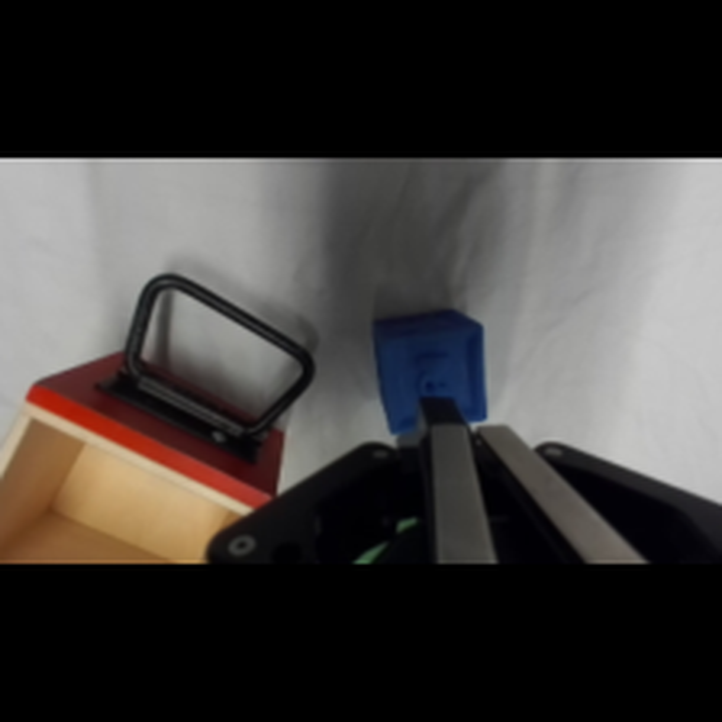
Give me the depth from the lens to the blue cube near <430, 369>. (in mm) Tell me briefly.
I'd estimate 210 millimetres.
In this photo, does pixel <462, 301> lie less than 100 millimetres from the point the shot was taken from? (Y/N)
N.
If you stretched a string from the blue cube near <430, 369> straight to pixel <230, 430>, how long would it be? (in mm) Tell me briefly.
roughly 115 millimetres
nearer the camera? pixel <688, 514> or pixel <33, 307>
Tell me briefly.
It looks like pixel <688, 514> is nearer.
